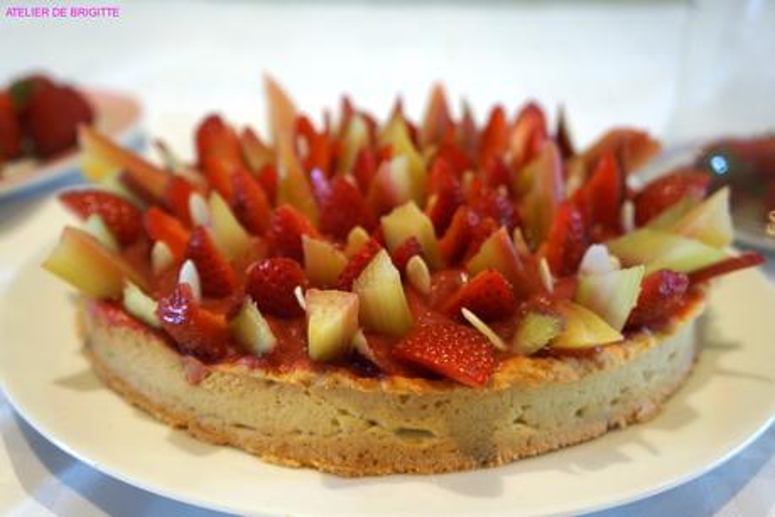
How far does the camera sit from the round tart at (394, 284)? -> 48.7 cm.
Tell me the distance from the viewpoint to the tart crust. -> 47.9 cm.
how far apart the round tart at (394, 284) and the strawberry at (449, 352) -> 3.3 cm.
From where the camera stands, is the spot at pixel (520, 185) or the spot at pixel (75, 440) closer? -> The spot at pixel (75, 440).
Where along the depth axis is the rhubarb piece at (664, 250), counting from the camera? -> 53.1 cm.
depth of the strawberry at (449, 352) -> 47.2 cm.
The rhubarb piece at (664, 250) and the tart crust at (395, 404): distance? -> 12.5 cm.
